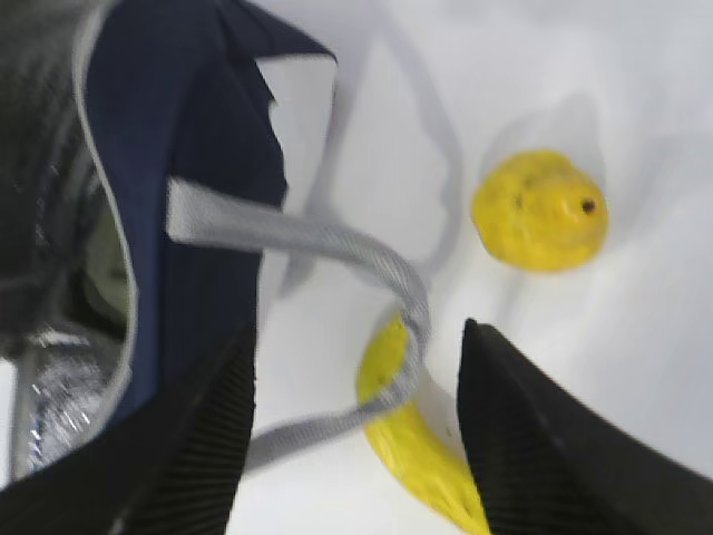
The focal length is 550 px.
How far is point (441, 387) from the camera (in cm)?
34.8
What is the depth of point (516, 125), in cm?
35.8
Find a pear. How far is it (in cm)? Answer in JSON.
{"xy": [539, 213], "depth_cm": 27.3}
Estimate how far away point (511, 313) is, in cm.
34.4
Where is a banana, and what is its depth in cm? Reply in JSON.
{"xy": [412, 446], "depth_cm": 31.0}
